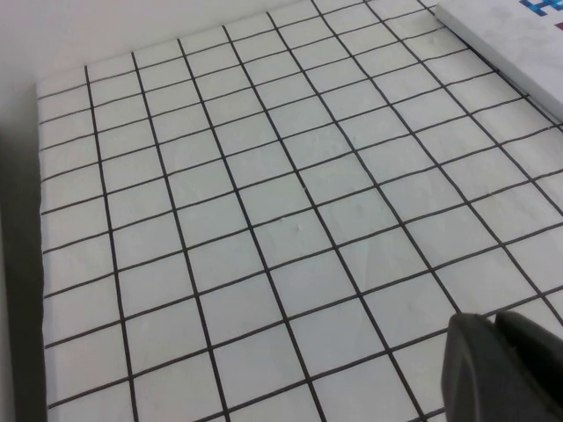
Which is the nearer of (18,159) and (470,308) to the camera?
(470,308)

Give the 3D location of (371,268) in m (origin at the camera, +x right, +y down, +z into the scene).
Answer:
(0.064, 0.035, 0.365)

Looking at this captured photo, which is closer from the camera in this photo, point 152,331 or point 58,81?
point 152,331

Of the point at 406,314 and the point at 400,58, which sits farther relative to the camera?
the point at 400,58

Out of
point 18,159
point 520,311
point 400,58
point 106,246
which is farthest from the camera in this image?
point 18,159

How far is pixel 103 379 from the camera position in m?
0.335

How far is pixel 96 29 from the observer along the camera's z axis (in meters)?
0.530

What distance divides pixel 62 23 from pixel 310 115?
257 mm

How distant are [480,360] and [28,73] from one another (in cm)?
55.9

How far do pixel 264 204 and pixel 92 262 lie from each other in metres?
0.135

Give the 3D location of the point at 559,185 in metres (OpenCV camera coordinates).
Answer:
(0.206, -0.024, 0.394)

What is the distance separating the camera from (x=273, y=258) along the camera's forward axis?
1.246 feet

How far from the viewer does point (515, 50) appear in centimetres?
49.7

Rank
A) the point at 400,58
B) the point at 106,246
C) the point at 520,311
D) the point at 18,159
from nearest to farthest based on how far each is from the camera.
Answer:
1. the point at 520,311
2. the point at 106,246
3. the point at 400,58
4. the point at 18,159

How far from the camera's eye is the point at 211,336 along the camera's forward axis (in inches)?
13.61

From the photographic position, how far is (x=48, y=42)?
52.3 centimetres

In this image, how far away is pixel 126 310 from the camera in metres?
0.366

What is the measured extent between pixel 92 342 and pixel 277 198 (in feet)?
0.552

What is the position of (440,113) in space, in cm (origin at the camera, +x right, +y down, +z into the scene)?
(13.9, -9.0, 45.7)

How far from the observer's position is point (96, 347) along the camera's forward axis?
1.148 feet

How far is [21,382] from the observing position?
0.396 metres

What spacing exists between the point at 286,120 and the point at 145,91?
0.151 metres

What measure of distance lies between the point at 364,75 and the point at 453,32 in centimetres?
11.4
